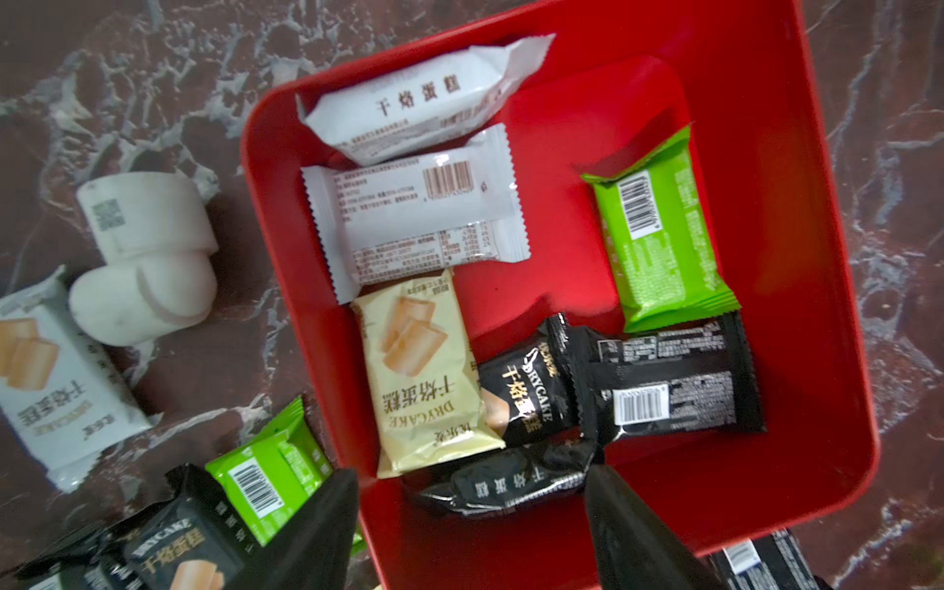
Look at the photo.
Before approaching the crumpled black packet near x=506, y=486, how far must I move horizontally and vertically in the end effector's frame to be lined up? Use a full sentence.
To line the gripper up with the crumpled black packet near x=506, y=486 in its own frame, it should move 0.6 inches right and 1.5 inches down.
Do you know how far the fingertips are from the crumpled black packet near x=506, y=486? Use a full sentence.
The separation between the fingertips and the crumpled black packet near x=506, y=486 measures 1.9 inches.
